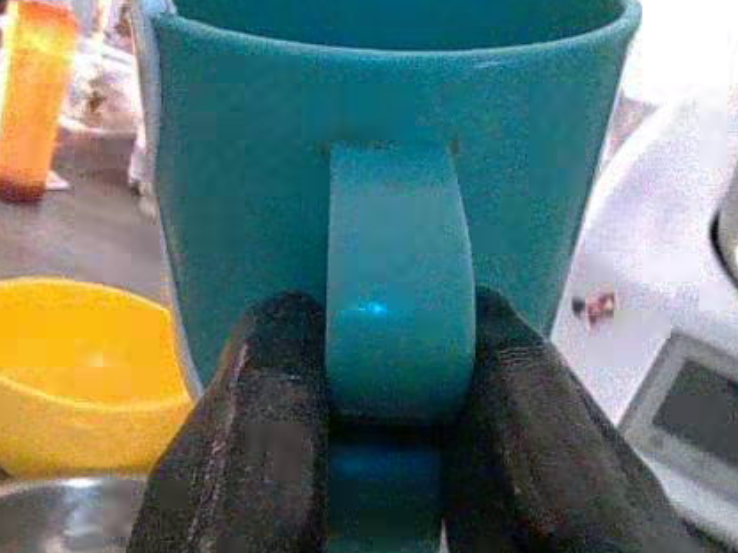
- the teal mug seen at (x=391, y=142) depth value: 9.2 centimeters
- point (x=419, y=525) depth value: 8.2 centimeters
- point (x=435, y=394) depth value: 7.4 centimeters
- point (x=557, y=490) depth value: 6.2 centimeters
